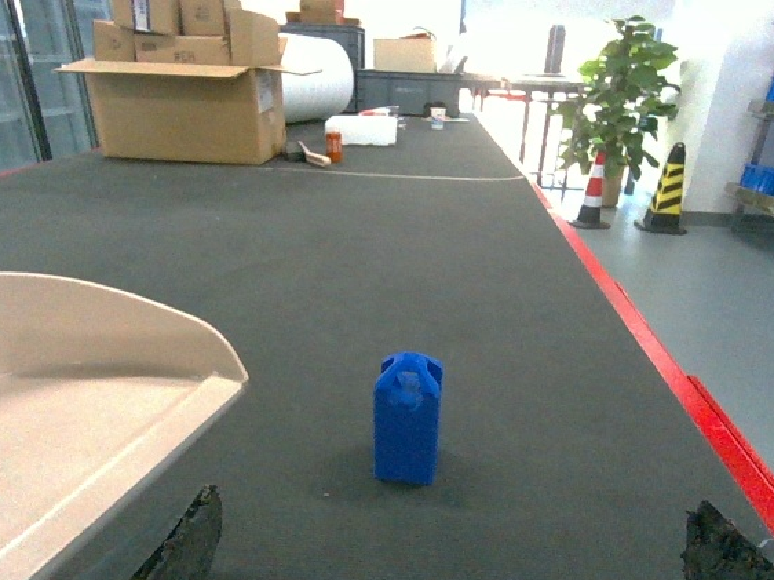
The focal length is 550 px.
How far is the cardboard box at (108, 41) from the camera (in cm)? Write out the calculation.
True size ≈ 10.1 cm
Endpoints: (94, 41), (132, 41)
Size in the image = 132 - 94 = 38 px
Depth = focal length * true size / size in the image = 550 * 10.1 / 38 = 146.2 cm
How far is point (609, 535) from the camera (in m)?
0.370
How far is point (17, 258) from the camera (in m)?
0.841
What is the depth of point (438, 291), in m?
0.754
